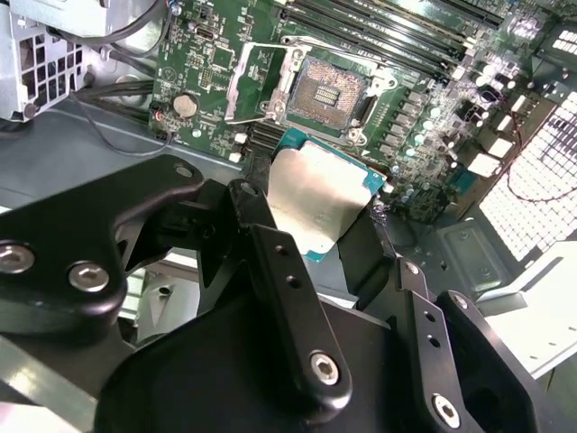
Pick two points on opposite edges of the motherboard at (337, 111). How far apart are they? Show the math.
Real size ≈ 32.9 cm
Edge pixels: (151, 111), (550, 111)
Size in the image = 550 − 151 = 399 px
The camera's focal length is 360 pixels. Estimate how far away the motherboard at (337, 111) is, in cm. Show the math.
Distance = focal length × real size ÷ size in the image = 360 × 32.9 ÷ 399 = 29.7 cm
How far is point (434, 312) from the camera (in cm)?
9.5
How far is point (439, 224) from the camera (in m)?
0.359
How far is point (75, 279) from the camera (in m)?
0.062
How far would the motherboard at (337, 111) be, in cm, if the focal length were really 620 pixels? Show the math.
Distance = focal length × real size ÷ size in the image = 620 × 32.9 ÷ 399 = 51.1 cm
